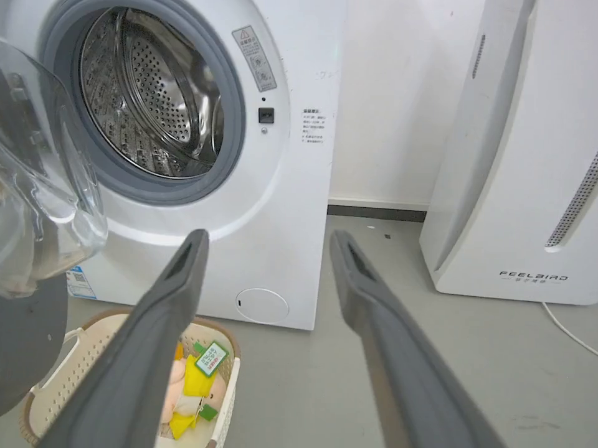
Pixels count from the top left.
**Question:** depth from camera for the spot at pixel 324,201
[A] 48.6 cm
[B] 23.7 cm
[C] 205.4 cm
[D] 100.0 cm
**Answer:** A

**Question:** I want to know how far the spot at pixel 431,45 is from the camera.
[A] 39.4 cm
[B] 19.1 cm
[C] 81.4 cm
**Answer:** C

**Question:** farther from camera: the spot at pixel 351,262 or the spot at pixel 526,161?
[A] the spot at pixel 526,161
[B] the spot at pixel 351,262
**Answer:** A

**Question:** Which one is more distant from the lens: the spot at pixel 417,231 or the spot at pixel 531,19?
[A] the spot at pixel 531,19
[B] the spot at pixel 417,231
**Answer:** B

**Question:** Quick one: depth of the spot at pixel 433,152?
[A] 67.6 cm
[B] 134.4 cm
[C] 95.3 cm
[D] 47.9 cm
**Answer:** C

